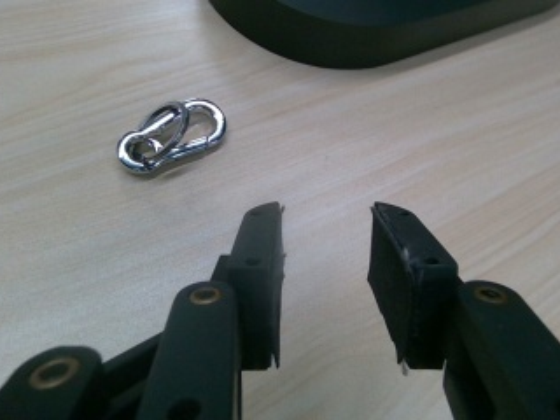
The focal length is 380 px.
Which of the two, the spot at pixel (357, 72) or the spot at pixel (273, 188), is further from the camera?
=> Looks like the spot at pixel (357, 72).
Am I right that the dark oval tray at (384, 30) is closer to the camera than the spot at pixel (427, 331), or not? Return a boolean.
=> false
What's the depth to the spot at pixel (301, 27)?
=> Roughly 7.1 in from the viewpoint.
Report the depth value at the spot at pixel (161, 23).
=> Around 7.7 in.
